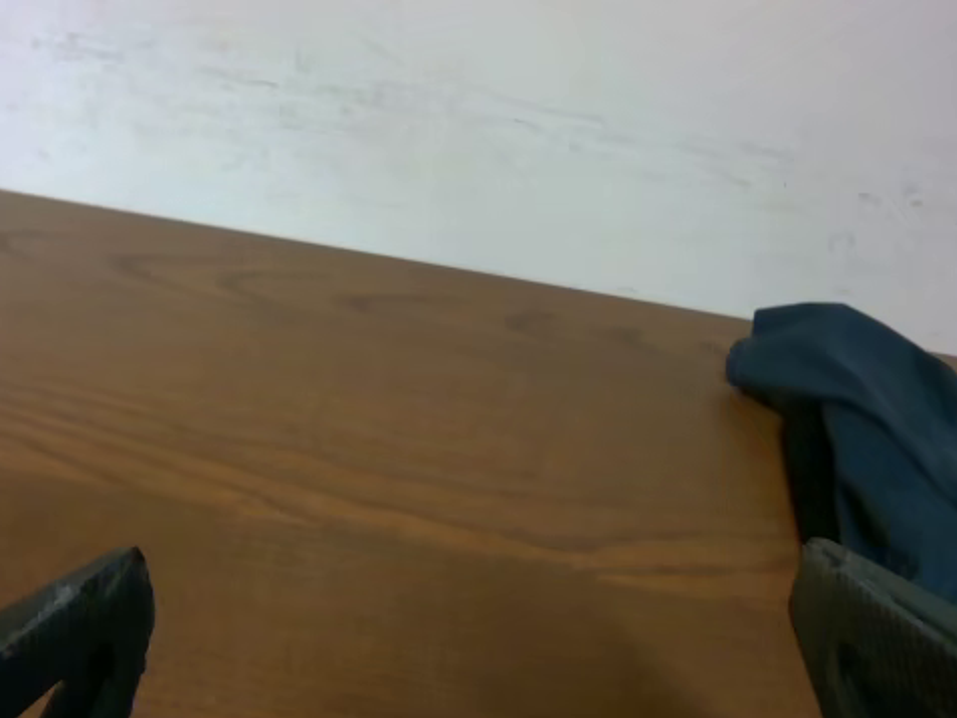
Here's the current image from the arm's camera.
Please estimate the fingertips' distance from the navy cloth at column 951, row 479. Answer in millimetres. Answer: Approximately 393 mm
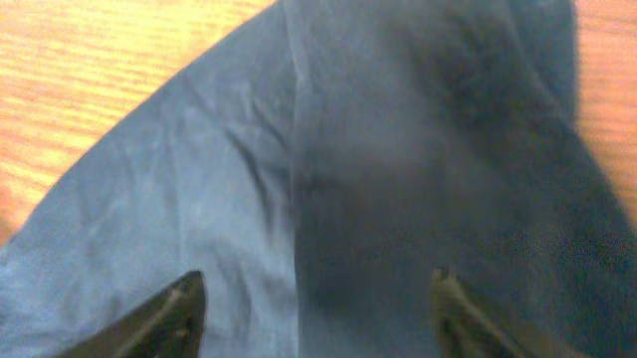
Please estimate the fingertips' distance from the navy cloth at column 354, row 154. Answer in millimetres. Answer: Approximately 106 mm
